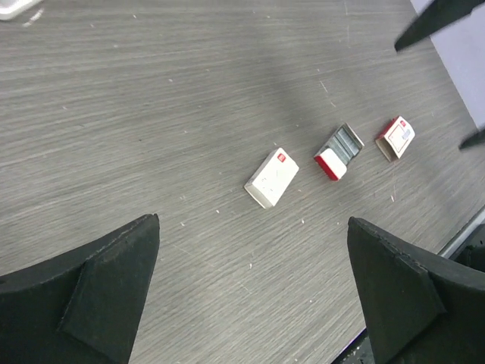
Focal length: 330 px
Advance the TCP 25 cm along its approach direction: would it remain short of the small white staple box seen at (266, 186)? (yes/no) No
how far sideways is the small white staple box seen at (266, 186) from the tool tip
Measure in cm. right 1.0
